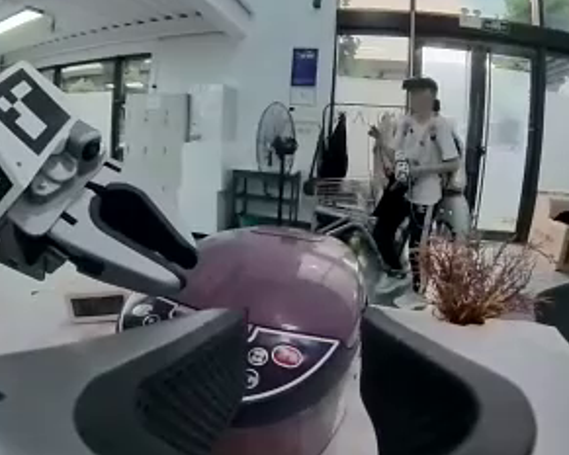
Please tell me the depth of the spot at pixel x=366, y=18 as seen from the camera.
(1) 2.84 metres
(2) 1.95 metres
Answer: 1
Less than 2 metres from the camera: is that where the spot at pixel x=264, y=104 is?
(1) No
(2) Yes
Answer: 1
Who is nearer to the camera, the spot at pixel x=106, y=165 or the spot at pixel x=112, y=51?
(1) the spot at pixel x=112, y=51
(2) the spot at pixel x=106, y=165
Answer: 2
Camera distance of the spot at pixel x=71, y=4?
(1) 4.58 metres
(2) 2.53 metres
Answer: 2
Depth estimate for the spot at pixel x=466, y=43, please.
(1) 0.66 metres
(2) 1.33 metres
(3) 2.68 metres
Answer: 3
